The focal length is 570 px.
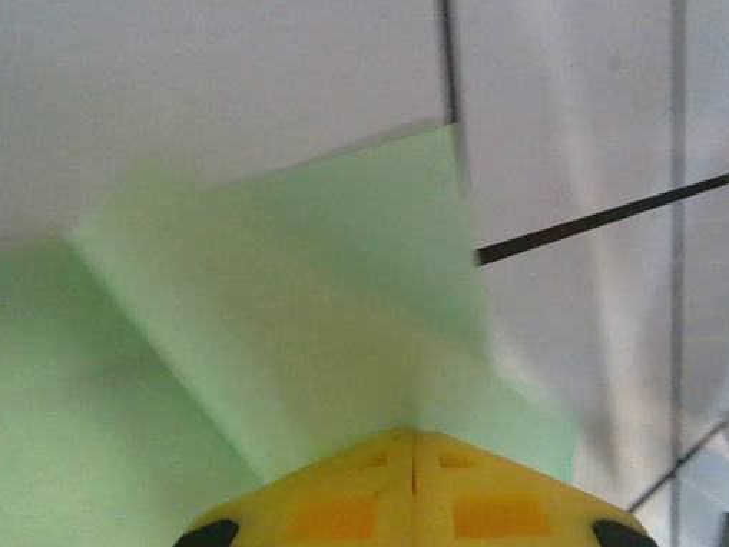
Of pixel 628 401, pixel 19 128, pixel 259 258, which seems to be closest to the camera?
pixel 19 128

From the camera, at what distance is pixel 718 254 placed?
0.20m

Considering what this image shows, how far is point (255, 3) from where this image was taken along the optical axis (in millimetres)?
86

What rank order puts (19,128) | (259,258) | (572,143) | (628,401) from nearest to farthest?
1. (19,128)
2. (259,258)
3. (572,143)
4. (628,401)

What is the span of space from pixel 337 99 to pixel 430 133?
0.073 ft

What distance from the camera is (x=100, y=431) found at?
0.269ft

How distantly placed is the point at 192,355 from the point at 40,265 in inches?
0.96

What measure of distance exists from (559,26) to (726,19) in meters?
0.10

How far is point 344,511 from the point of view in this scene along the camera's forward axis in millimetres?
74

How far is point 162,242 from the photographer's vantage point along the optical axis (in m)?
0.08

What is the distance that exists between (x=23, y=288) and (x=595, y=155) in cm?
13.0

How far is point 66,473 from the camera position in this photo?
0.08 m

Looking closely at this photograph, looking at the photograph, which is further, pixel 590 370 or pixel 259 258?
pixel 590 370

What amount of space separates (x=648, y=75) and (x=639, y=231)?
45 mm

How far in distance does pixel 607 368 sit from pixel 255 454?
11.2cm

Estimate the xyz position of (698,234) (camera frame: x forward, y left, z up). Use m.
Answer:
(0.189, -0.116, 0.014)

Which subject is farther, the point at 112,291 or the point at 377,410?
the point at 377,410

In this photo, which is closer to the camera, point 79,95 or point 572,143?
point 79,95

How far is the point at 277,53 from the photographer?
3.52 inches

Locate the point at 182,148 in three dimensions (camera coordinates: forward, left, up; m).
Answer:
(0.083, 0.026, 0.018)

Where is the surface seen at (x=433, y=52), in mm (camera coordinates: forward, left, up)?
(108, -13, 43)

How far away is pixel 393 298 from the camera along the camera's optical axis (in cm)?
10.9

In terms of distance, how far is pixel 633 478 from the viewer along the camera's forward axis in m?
0.18
